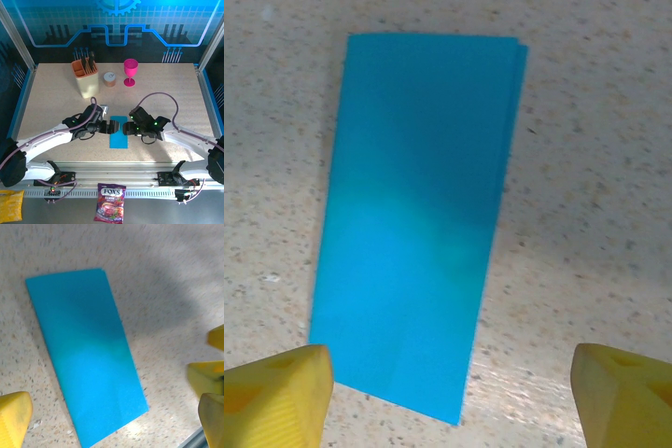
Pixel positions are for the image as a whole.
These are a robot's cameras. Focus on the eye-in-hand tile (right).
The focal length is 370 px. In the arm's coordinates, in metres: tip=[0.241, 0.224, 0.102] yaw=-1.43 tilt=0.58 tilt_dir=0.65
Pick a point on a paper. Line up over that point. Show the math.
Paper: at (416, 224)
Going straight down, the gripper lands at: (506, 303)
Offset right in the picture: about -0.047 m
Offset up in the picture: about 0.041 m
Picture right, in the arm's axes = (cos(yaw), sin(yaw)) = (cos(-1.43), sin(-1.43)) = (0.140, -0.990)
Picture up, in the arm's axes = (-sin(yaw), cos(yaw)) = (0.990, 0.140)
Move = offset right * picture right + offset up * picture up = -0.047 * (0.140, -0.990) + 0.041 * (0.990, 0.140) = (0.034, 0.052) m
Goal = tip + move = (0.241, 0.224) + (0.034, 0.052) = (0.275, 0.276) m
Distance to move = sqrt(0.034^2 + 0.052^2) = 0.062 m
Already lined up (within 0.02 m)? 0.062 >= 0.02, so no
